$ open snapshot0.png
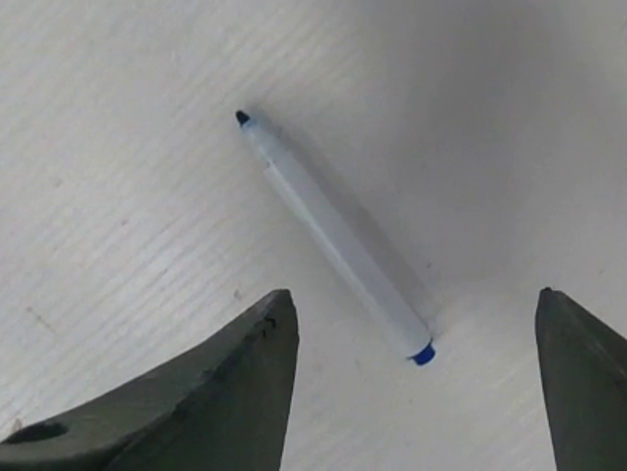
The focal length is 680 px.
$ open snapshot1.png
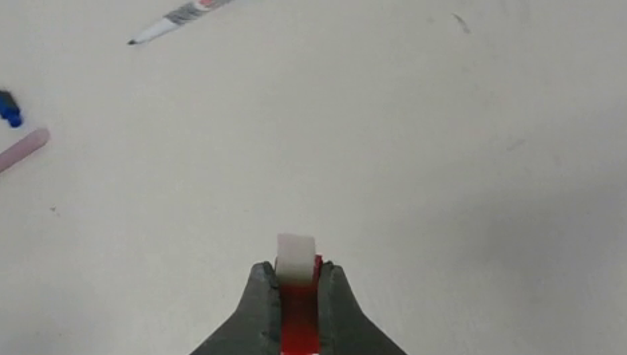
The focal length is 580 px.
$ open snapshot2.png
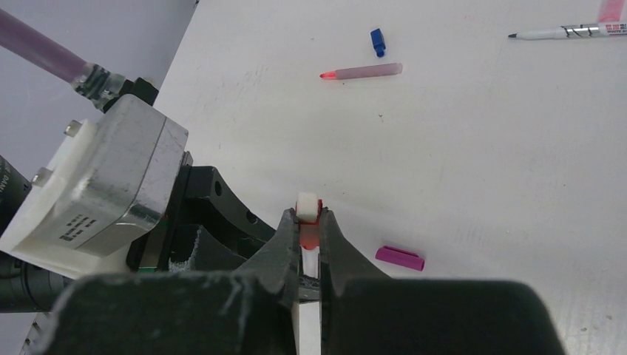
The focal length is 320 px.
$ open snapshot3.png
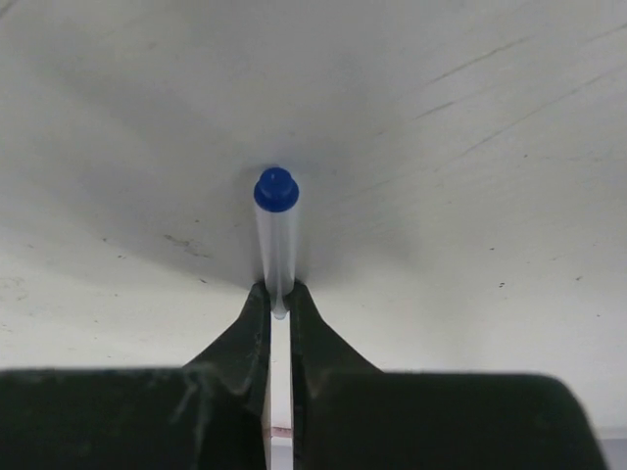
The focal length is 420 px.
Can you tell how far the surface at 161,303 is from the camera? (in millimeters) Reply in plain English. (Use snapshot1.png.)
The estimated depth of the surface at 161,303 from the camera is 377 millimeters.
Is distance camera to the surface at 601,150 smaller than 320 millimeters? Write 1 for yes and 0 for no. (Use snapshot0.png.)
1
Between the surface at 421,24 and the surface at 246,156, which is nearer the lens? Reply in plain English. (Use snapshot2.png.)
Depth-wise, of the surface at 246,156 and the surface at 421,24, the nearer is the surface at 421,24.
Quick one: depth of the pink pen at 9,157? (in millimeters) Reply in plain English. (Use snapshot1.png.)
The estimated depth of the pink pen at 9,157 from the camera is 454 millimeters.
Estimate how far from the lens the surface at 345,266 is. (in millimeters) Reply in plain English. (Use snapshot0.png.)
The distance from the camera to the surface at 345,266 comes out to 191 millimeters.
